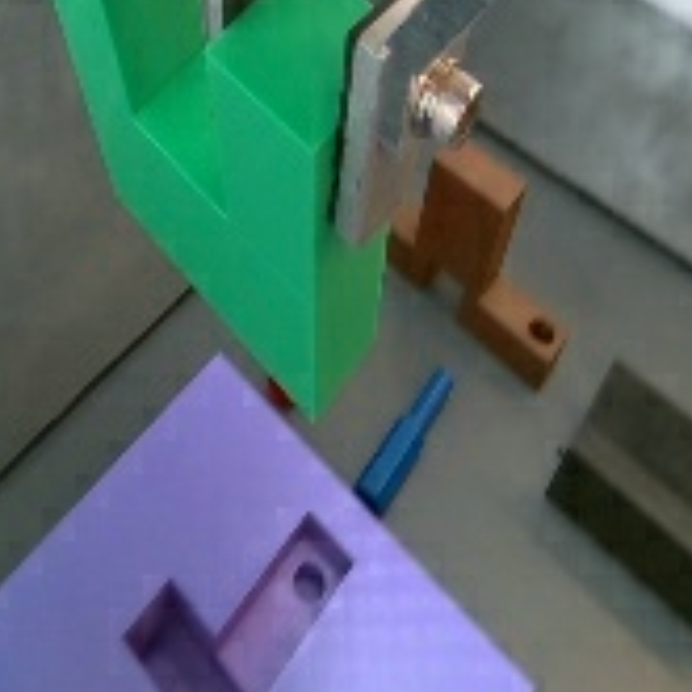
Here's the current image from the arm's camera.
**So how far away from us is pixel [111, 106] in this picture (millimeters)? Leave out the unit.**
190

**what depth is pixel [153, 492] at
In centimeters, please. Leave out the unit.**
37.8

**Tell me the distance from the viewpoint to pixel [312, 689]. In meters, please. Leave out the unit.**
0.341

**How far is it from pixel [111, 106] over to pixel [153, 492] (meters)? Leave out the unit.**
0.226

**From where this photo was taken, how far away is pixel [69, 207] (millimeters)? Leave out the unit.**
444

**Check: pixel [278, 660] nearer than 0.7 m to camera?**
Yes

